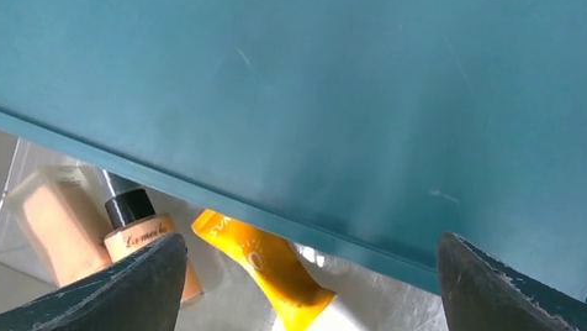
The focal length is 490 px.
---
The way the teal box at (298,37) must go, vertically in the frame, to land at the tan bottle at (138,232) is down.
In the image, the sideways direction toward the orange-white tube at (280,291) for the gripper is left.
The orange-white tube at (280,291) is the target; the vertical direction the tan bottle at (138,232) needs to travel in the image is down.
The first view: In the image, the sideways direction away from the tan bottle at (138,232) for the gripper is right.
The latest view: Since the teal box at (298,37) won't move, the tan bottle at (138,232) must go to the right in the image to meet it.
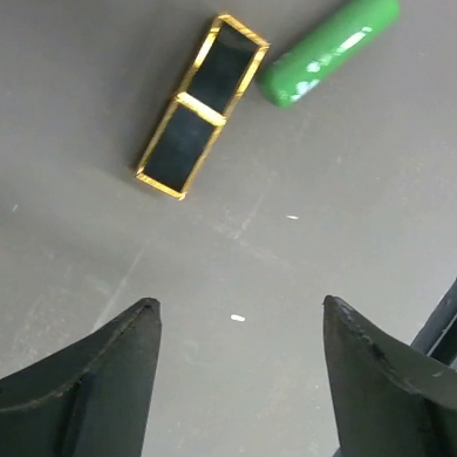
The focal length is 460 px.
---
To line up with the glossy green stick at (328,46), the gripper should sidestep right.
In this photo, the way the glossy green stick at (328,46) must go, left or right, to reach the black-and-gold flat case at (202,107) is left.
